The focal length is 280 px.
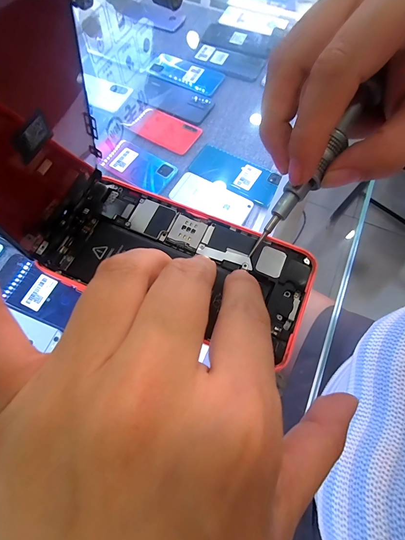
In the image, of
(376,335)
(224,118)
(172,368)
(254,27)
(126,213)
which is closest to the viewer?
(172,368)

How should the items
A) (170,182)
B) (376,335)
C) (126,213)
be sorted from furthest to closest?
1. (170,182)
2. (376,335)
3. (126,213)

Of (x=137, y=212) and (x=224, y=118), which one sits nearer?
(x=137, y=212)

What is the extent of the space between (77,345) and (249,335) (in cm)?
4.5

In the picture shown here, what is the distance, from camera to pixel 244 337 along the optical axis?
0.254 feet

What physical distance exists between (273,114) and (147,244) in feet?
0.264

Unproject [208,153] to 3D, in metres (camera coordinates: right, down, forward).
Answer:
(0.010, -0.214, 0.520)

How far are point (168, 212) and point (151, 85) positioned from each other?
572mm

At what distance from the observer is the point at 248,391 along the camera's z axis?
0.200 ft

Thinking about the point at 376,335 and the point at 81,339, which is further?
the point at 376,335

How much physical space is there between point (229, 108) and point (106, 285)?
0.603 meters

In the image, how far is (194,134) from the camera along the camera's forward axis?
534 millimetres

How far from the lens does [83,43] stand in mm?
613

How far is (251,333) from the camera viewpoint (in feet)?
0.261

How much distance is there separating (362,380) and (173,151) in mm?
471

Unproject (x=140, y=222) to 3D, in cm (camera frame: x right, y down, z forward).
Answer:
(-3.2, -2.4, 14.3)

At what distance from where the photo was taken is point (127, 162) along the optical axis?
50.9 cm

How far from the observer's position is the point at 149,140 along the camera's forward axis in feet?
1.757

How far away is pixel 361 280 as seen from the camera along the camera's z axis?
1.139m

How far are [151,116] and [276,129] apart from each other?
0.511 metres

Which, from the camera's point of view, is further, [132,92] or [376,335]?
[132,92]

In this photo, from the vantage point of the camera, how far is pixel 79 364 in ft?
0.213

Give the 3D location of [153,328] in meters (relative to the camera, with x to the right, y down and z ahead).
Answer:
(-0.012, 0.014, 0.068)
